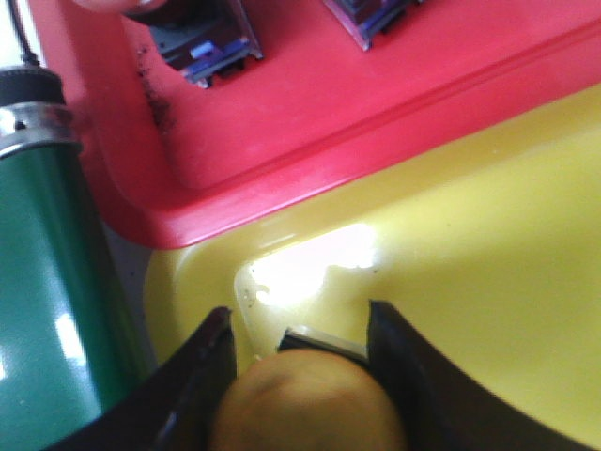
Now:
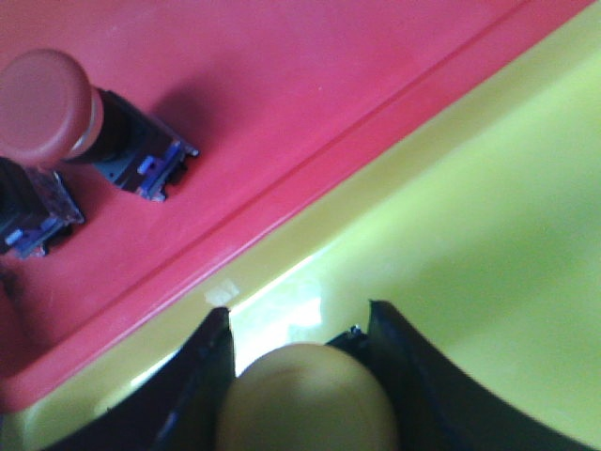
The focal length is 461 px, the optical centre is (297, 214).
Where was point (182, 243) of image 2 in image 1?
[377, 109]
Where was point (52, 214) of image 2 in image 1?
[243, 35]
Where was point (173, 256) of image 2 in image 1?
[363, 121]
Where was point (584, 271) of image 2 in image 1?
out of view
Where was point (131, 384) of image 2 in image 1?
[285, 255]
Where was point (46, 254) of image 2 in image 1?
[208, 87]
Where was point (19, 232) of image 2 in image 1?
[208, 46]
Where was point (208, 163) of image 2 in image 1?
[433, 16]
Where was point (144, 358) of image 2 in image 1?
[312, 229]
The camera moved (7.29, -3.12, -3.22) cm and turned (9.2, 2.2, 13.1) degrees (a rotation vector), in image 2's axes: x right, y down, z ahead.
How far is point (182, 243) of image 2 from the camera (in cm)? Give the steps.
Match in image 1: (377, 109)
Lens distortion: small
Without the rotation = (377, 109) rotated by (-9.2, -2.2, -13.1) degrees = (340, 172)
Parallax in x = 340 - 182 = 158 px
Pixels from centre = 340 - 297 = 43 px
Depth = (focal length * move right - pixels from centre * move ahead) / parallax = (461 * 7.29 - 43 * (-3.22)) / 158 = (3360.69 - (-138.46)) / 158 = 3499.15 / 158 = 22.1 cm
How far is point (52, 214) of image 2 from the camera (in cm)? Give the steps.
Match in image 1: (243, 35)
Lens distortion: small
Without the rotation = (243, 35) rotated by (-9.2, -2.2, -13.1) degrees = (198, 132)
Parallax in x = 198 - 52 = 146 px
Pixels from centre = 198 - 297 = -99 px
Depth = (focal length * move right - pixels from centre * move ahead) / parallax = (461 * 7.29 - (-99) * (-3.22)) / 146 = (3360.69 - 318.78) / 146 = 3041.91 / 146 = 20.8 cm
